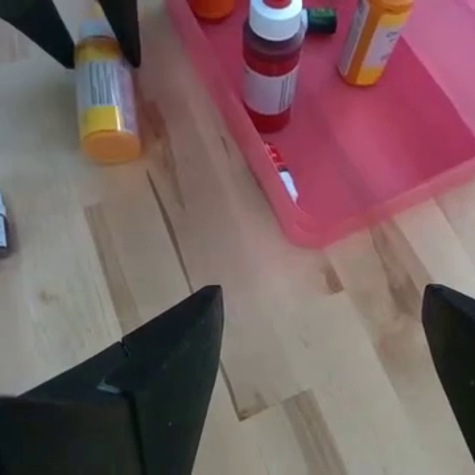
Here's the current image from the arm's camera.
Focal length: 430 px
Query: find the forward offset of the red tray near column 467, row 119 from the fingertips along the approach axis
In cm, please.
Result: About 24.1 cm, forward only.
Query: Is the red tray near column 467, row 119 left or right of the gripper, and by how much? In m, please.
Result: Roughly 0.122 m to the right.
